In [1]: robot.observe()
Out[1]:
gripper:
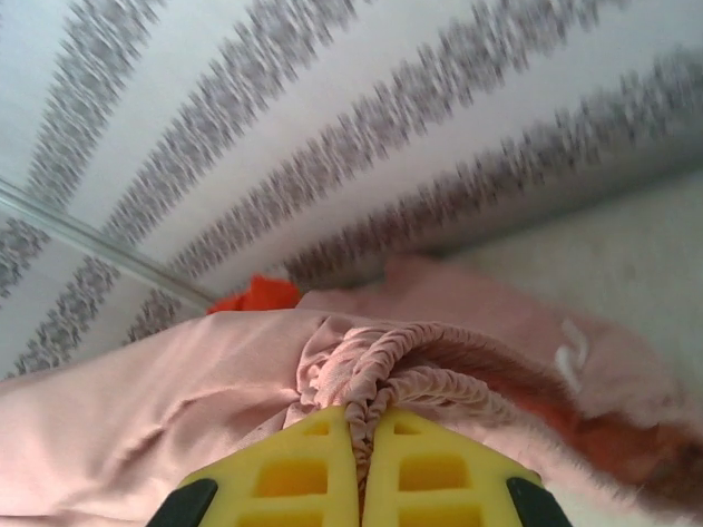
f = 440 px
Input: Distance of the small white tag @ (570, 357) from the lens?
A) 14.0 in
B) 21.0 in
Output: A
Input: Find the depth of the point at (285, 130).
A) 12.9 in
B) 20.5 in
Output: B
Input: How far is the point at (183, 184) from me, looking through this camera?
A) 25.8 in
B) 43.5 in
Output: A
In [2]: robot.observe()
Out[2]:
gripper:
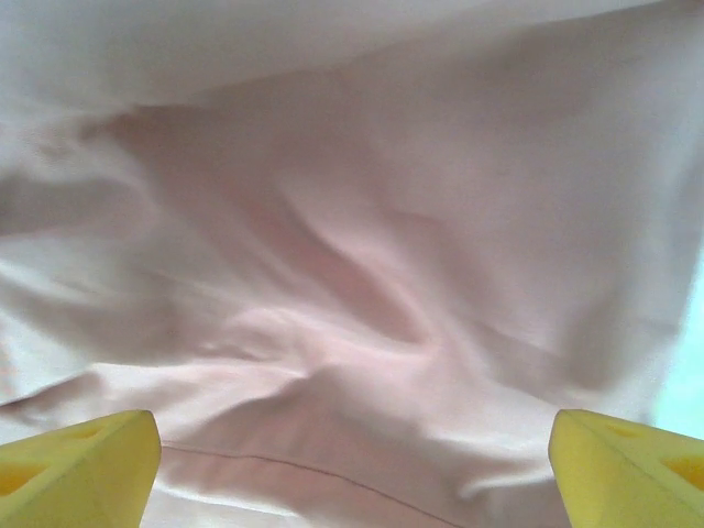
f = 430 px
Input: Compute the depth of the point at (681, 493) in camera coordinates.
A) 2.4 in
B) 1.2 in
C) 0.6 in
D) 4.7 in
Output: A
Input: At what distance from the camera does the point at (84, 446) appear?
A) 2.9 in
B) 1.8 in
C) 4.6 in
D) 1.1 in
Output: A
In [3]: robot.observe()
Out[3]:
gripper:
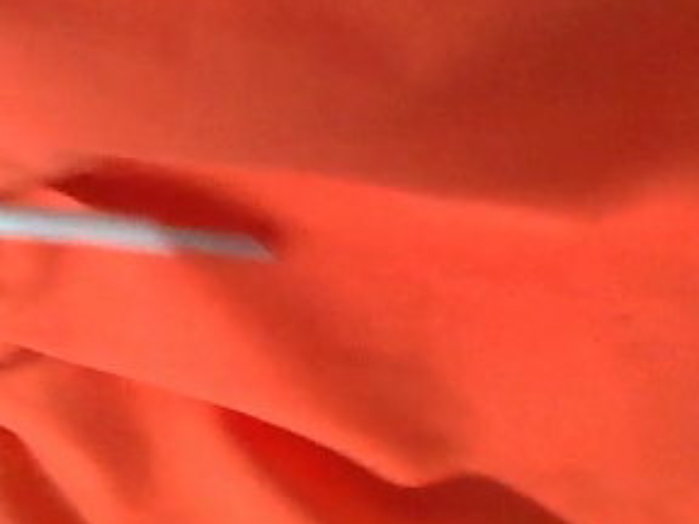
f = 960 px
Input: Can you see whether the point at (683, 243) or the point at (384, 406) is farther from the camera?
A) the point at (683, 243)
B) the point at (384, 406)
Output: B
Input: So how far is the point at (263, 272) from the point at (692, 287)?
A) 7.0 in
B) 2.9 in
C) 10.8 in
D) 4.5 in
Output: B
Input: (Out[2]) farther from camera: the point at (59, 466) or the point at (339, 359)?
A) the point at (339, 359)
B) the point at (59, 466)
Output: A
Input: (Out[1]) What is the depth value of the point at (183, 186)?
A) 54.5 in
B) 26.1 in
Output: B
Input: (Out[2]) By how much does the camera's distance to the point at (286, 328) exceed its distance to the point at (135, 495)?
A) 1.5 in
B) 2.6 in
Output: B
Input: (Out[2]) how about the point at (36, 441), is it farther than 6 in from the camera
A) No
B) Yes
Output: A
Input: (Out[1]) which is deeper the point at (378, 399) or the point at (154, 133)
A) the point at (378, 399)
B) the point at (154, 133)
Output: B
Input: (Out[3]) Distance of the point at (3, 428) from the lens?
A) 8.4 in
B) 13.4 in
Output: A
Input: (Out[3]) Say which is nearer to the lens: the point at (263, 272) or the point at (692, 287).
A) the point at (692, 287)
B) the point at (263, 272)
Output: A
